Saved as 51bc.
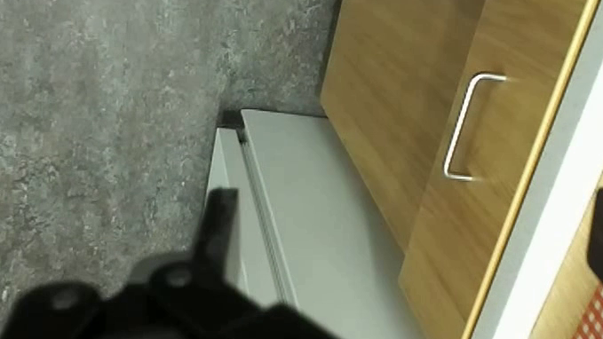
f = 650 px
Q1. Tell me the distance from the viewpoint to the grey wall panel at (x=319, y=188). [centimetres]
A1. 110.4 cm

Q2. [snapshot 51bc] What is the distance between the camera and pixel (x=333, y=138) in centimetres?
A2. 131.1 cm

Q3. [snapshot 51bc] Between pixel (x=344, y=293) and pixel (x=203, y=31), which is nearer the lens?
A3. pixel (x=344, y=293)

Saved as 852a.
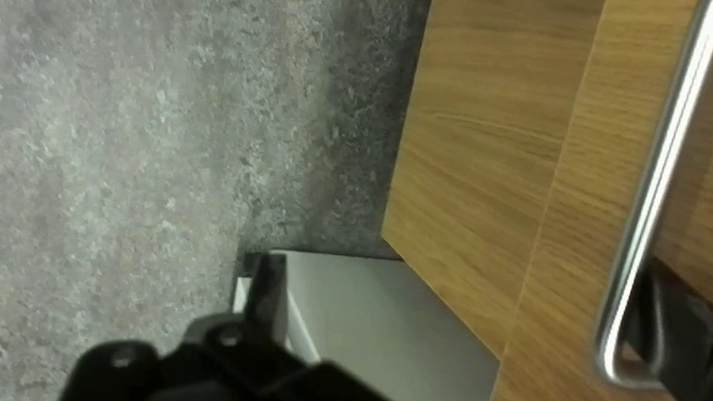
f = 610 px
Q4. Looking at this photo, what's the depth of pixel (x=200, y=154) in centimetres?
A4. 88.1 cm

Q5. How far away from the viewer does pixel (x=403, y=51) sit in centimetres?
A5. 92.9 cm

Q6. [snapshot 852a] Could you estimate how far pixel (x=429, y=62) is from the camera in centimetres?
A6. 80.2 cm

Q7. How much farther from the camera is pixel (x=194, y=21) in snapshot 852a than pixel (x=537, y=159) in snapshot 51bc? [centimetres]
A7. 27.8 cm

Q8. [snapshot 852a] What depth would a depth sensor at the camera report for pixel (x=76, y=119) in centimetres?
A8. 81.1 cm

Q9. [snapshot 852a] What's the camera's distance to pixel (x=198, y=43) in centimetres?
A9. 82.9 cm

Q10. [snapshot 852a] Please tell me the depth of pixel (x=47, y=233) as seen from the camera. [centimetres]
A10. 84.5 cm

